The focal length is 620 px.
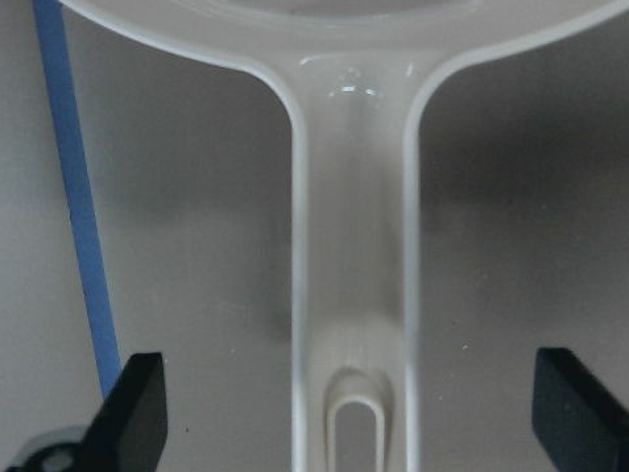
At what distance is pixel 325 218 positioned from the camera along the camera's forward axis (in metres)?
0.185

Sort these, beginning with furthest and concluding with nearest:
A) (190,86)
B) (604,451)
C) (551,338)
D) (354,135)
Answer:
(551,338), (190,86), (354,135), (604,451)

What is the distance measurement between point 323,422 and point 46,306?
0.125 metres

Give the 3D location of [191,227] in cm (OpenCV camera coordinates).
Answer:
(-4.5, -0.3, 22.6)

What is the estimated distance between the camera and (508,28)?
7.21 inches

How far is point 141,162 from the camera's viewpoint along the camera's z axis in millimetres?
220

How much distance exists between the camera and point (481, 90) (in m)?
0.204

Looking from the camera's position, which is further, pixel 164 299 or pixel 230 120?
pixel 164 299

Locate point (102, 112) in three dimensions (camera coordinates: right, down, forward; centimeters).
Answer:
(-7.5, -4.3, 21.4)

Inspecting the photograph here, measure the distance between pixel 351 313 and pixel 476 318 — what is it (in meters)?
0.066

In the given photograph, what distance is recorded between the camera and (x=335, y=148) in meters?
0.183

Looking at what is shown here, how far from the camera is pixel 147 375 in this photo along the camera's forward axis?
0.430 feet

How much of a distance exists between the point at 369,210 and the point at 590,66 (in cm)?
8.8

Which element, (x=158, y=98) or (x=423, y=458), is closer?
(x=158, y=98)

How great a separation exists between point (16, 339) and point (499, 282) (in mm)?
189

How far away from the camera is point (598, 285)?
0.224 m

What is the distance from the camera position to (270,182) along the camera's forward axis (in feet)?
0.719

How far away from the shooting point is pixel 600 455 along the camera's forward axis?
0.115 m

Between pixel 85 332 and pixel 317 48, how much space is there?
0.144 m

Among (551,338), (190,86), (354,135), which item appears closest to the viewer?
(354,135)

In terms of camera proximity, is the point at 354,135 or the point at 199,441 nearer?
the point at 354,135

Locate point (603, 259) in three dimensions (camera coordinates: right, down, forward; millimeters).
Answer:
(102, 8, 221)

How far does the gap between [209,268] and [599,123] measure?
14.6cm
